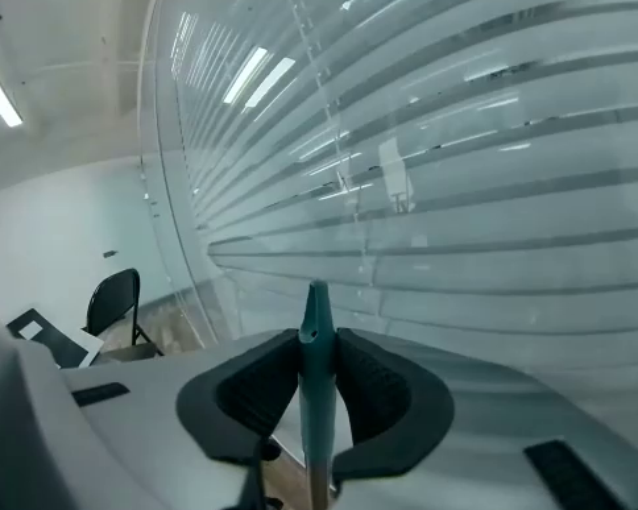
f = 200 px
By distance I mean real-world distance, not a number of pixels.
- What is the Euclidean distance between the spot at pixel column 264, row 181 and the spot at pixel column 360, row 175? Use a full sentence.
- distance from the spot at pixel column 264, row 181 to the spot at pixel column 360, row 175 is roughly 109 mm
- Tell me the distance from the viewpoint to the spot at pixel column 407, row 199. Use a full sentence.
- The spot at pixel column 407, row 199 has a depth from the camera of 95 mm.
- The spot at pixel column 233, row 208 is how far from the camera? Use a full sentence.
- The distance between the camera and the spot at pixel column 233, row 208 comes out to 261 mm.
